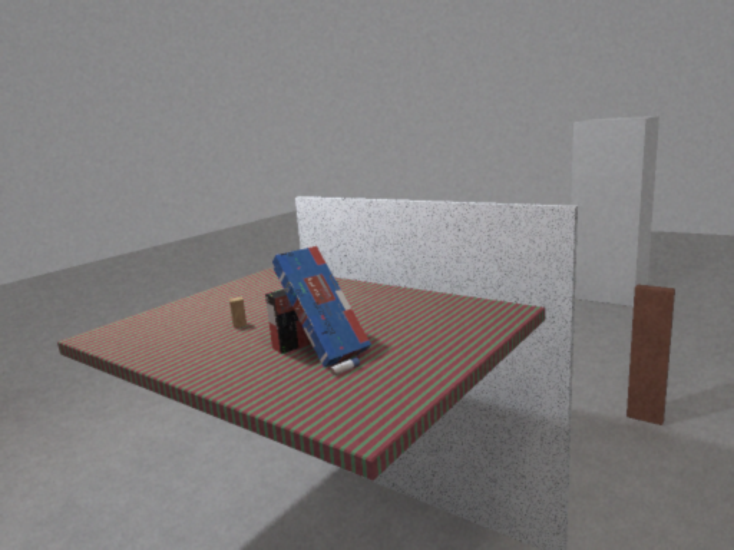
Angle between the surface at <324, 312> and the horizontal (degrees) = 46
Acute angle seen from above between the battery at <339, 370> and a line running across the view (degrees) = 38
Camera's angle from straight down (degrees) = 74
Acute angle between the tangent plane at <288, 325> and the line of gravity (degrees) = 0
